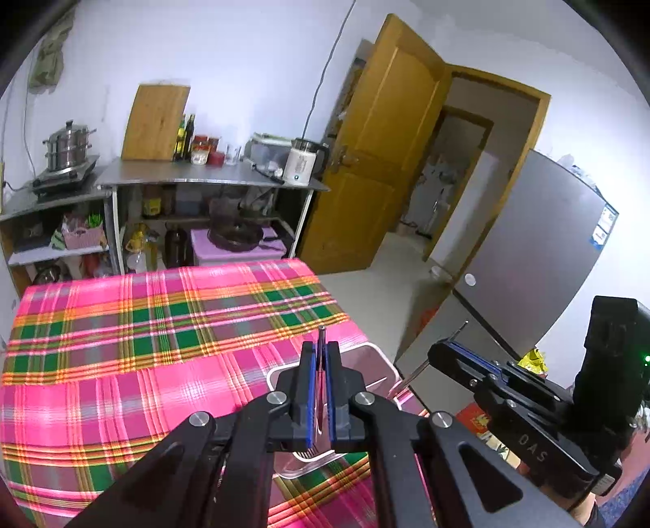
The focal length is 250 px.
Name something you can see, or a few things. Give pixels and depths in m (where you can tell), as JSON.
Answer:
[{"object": "kettle", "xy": [303, 161], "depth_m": 1.144}, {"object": "grey fridge", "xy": [539, 252]}, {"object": "open wooden door", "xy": [390, 163], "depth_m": 1.577}, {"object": "table stand steel shelves", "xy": [211, 178], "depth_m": 0.978}, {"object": "pink plaid tablecloth", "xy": [161, 345], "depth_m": 0.340}, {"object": "white plastic utensil holder", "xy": [382, 358], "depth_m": 0.297}]

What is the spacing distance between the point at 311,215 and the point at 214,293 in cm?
117.1

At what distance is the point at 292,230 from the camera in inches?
59.61

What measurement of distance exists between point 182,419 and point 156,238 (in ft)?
4.603

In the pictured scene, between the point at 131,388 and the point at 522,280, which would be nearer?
the point at 131,388

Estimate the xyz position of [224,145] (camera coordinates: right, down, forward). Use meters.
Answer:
(-0.591, -0.838, 1.258)

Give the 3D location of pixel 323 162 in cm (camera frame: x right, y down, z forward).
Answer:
(0.5, -65.0, 122.0)

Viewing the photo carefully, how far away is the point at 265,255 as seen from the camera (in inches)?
54.13

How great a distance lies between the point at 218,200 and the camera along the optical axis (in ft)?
4.458

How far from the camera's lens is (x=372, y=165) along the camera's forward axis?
1503mm

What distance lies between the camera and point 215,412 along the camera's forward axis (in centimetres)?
29.5

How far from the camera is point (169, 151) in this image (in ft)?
3.362

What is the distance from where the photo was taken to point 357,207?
1.699m

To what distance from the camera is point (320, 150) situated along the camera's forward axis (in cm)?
117.7

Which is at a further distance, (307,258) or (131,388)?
(307,258)

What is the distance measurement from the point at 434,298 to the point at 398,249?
939mm

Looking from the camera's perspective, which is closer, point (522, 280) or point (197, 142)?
point (522, 280)

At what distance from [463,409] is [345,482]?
1.172 metres
